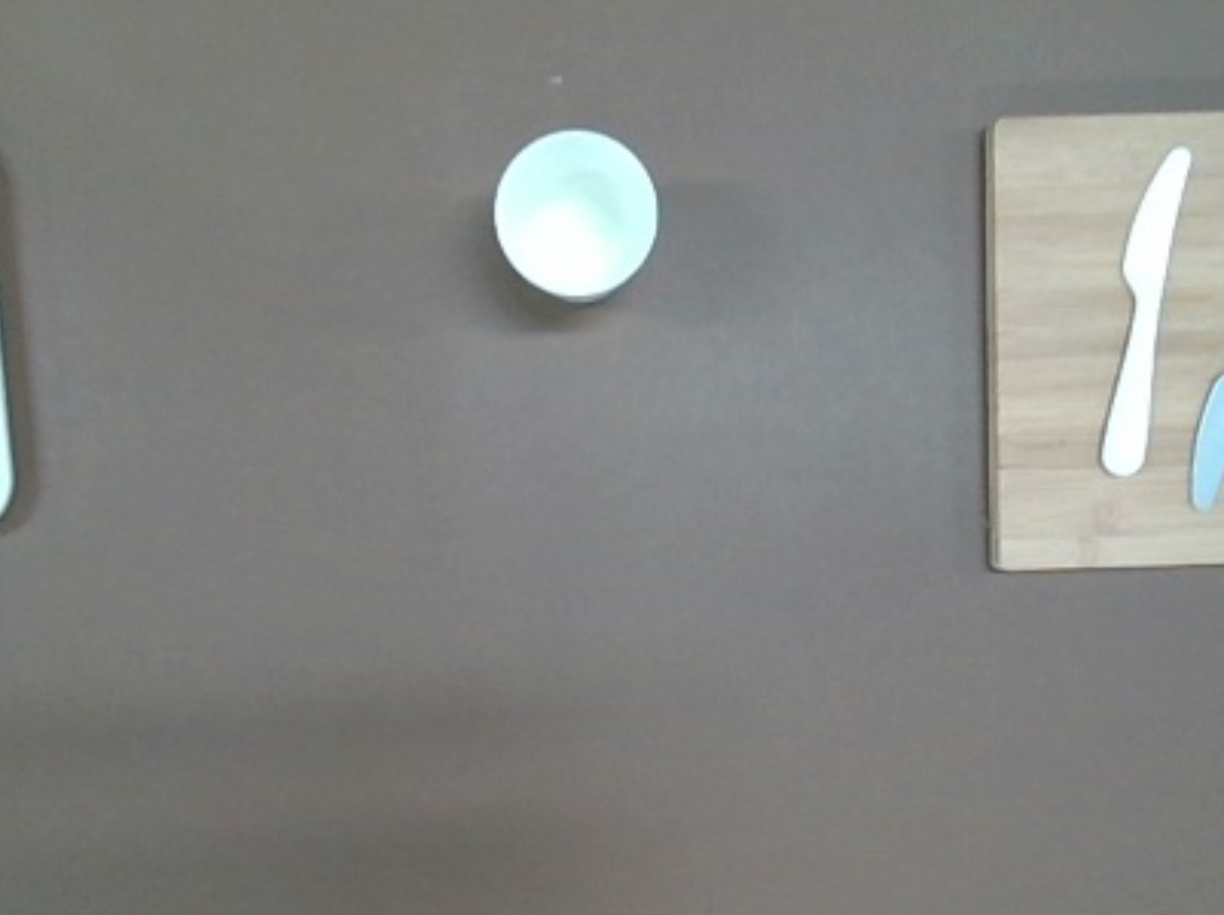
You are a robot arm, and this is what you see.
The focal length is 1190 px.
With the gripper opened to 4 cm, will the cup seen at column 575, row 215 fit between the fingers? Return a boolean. false
